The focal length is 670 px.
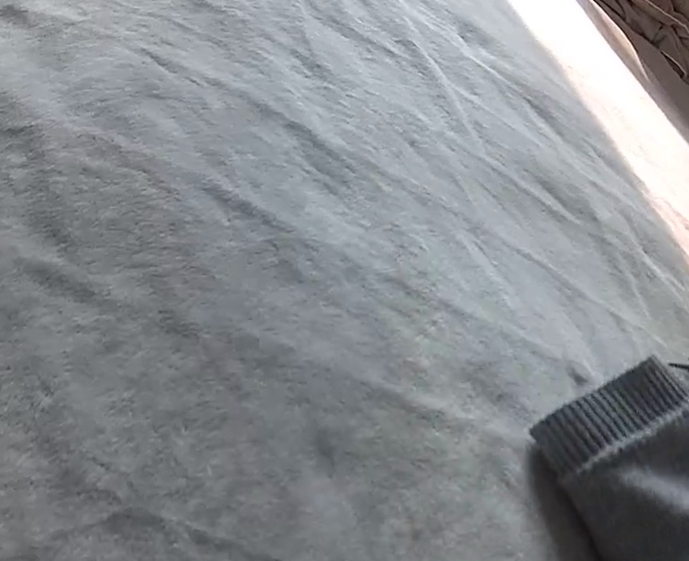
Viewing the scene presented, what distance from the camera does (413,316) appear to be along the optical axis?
234mm

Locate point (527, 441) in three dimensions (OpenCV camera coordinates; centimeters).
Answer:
(6.5, 5.7, 22.8)

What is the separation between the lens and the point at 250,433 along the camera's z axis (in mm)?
170

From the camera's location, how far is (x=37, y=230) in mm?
168

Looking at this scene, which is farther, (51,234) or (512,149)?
(512,149)

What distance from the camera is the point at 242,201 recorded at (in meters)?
0.219

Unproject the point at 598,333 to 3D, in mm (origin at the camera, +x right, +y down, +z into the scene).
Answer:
(123, 23, 310)

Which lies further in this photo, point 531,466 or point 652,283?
point 652,283

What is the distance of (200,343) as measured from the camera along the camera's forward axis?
0.177 m

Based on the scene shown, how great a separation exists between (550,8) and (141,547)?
0.688 meters

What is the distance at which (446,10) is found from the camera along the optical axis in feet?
1.513

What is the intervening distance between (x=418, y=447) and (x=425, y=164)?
5.75 inches

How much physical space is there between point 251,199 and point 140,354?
0.075 metres

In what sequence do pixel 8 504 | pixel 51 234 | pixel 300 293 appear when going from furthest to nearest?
pixel 300 293, pixel 51 234, pixel 8 504

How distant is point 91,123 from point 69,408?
0.099 m

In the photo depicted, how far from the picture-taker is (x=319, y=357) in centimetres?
19.9

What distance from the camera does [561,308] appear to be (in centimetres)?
30.3

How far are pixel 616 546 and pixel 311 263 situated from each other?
14.3 centimetres

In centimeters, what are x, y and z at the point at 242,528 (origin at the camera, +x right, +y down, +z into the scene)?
(-2.6, 5.8, 15.2)

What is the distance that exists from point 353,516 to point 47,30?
204 millimetres

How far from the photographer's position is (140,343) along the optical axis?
0.545ft

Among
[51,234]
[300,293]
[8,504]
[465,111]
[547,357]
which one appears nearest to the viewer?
[8,504]

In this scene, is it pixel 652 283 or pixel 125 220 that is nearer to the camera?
pixel 125 220
